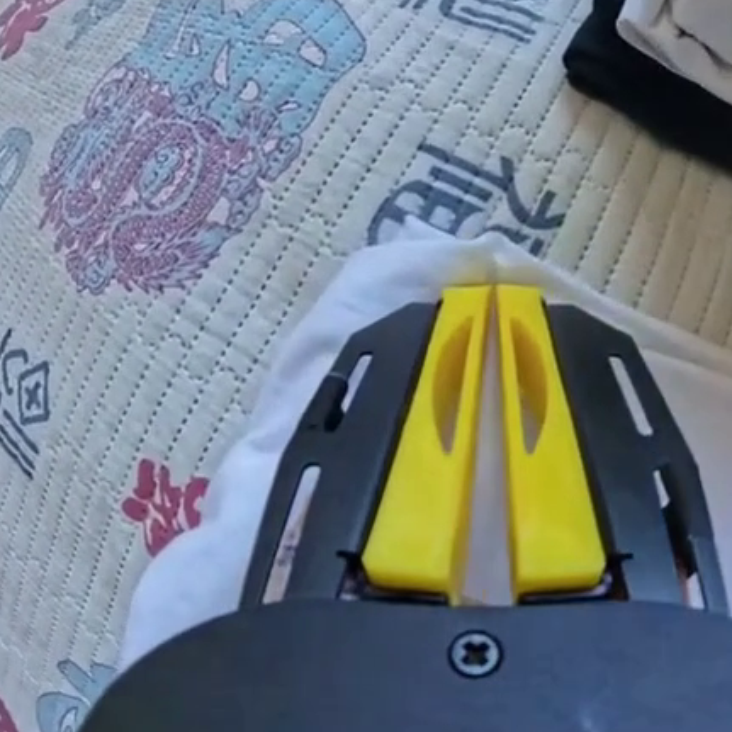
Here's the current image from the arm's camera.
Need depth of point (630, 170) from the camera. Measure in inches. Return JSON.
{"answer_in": 7.5}
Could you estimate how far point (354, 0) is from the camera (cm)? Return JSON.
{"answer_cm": 23.6}
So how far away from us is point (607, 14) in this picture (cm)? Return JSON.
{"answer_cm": 16.9}
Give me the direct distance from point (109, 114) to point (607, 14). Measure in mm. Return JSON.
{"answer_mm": 311}
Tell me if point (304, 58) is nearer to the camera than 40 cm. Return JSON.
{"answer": true}
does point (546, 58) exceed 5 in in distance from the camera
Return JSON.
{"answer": true}
